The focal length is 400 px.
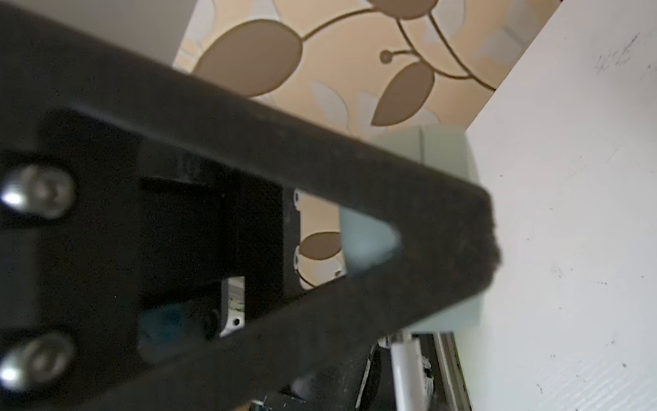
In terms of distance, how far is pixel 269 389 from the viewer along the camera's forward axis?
0.067m

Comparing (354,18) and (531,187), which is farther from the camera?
(354,18)

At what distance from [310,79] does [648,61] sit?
15.08 inches

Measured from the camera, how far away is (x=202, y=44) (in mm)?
523

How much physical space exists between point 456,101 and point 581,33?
0.200 metres

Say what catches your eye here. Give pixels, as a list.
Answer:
- white charging cable plug (405,382)
- case (442,153)

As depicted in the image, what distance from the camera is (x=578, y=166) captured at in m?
0.300

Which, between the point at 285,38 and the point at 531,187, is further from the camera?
the point at 285,38

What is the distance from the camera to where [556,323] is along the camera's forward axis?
268 millimetres

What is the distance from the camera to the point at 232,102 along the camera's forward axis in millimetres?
66

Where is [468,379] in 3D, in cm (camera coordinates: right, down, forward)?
(12.4, 14.2, 33.2)

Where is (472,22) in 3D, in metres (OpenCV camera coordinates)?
(0.185, -0.218, 0.483)

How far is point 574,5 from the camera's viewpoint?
0.382 meters

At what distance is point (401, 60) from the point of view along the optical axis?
516mm

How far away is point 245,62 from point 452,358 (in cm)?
40.9

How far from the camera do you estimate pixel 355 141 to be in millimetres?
67

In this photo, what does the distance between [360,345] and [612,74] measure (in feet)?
1.164

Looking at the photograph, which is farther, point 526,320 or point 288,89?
point 288,89
